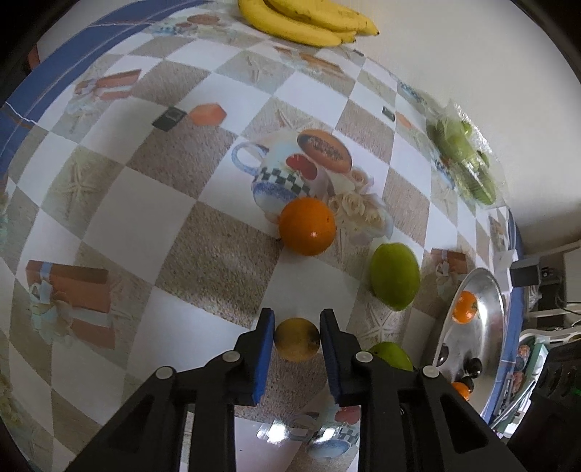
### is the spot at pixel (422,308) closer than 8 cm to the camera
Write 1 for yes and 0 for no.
0

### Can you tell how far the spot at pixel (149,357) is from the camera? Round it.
11 cm

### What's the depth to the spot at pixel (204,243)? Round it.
13 cm

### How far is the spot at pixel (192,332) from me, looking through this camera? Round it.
12 cm

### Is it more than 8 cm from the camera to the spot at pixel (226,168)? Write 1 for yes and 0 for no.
1

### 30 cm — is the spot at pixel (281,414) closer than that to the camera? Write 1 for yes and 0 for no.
1

